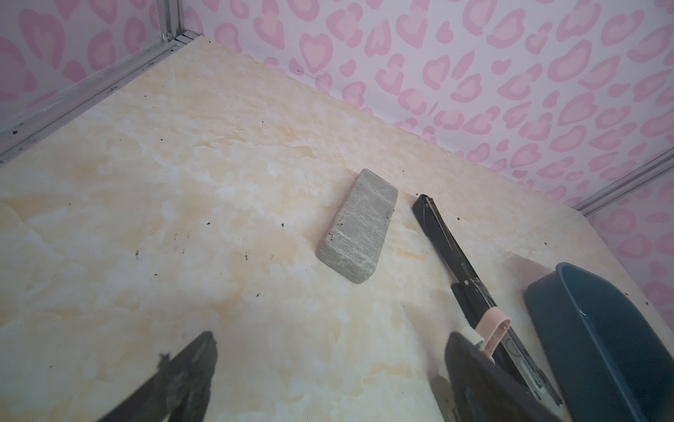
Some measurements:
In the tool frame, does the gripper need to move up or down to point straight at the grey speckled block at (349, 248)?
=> down
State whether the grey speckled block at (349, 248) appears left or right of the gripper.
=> right
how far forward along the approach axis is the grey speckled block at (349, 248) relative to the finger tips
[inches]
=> 6.1 in
